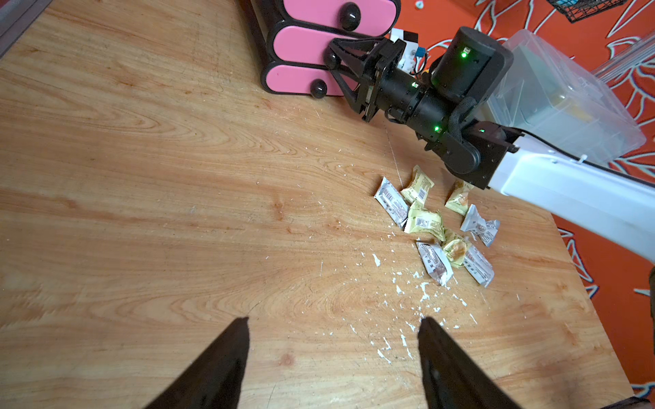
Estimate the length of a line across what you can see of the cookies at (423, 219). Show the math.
True size ≈ 6.4 cm
Opposite edges: (408, 215), (442, 224)
Size in pixels = √((442 - 408)² + (224 - 215)²) = 35 px
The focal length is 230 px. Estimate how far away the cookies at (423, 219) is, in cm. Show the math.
Depth = focal length × true size / size in pixels = 230 × 6.4 / 35 = 42.1 cm
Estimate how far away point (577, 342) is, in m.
0.466
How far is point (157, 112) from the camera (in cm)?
30.2
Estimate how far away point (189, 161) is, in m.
0.294
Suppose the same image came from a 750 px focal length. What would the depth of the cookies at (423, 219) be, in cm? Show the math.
Depth = focal length × true size / size in pixels = 750 × 6.4 / 35 = 137.1 cm
